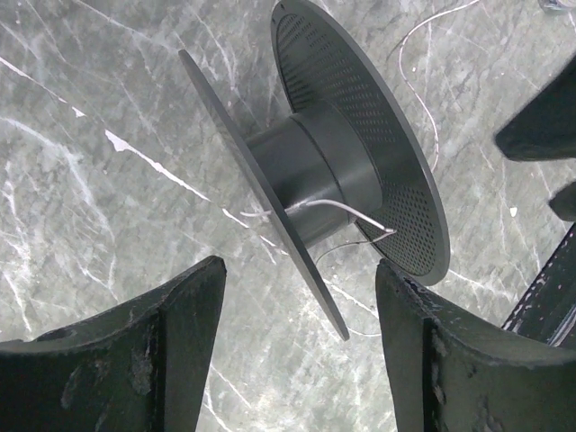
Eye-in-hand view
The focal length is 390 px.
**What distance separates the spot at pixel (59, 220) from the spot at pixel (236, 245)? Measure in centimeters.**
Approx. 15 cm

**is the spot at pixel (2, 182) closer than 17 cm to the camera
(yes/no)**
No

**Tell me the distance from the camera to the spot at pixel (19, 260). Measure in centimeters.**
Approx. 33 cm

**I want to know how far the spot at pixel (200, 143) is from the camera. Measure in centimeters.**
Approx. 34 cm

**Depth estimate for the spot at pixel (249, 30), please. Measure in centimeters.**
Approx. 33 cm

